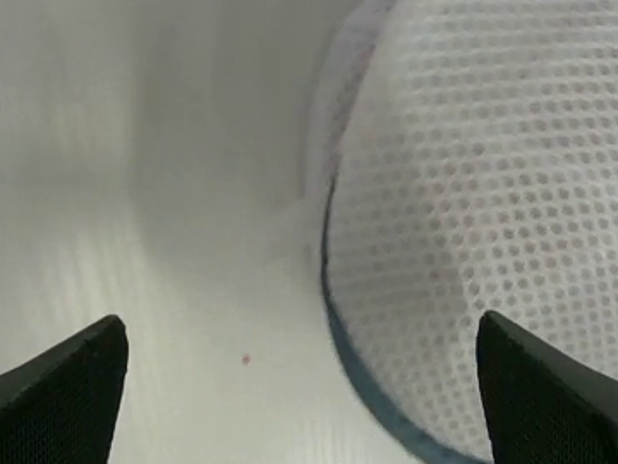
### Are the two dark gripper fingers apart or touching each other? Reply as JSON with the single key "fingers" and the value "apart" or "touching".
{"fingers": "apart"}

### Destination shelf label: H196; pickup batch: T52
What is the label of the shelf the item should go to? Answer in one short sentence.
The item should go to the shelf labelled H196.

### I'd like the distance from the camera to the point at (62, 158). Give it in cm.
18.7 centimetres

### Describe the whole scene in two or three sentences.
A pale item with a dotted texture and a dark bluish strip along part of its curved edge fills the right side of the view. It lies against a plain, light surface with a small reddish spot on it. Two dark gripper fingers reach in from the bottom corners.

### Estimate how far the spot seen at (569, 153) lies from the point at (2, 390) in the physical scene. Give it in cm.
13.4 centimetres

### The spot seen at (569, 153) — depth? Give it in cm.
16.4 centimetres

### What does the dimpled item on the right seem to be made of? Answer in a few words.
Thin fabric or paper-like material

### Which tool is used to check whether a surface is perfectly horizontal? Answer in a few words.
A spirit level

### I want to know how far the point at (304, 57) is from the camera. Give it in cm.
22.7 centimetres

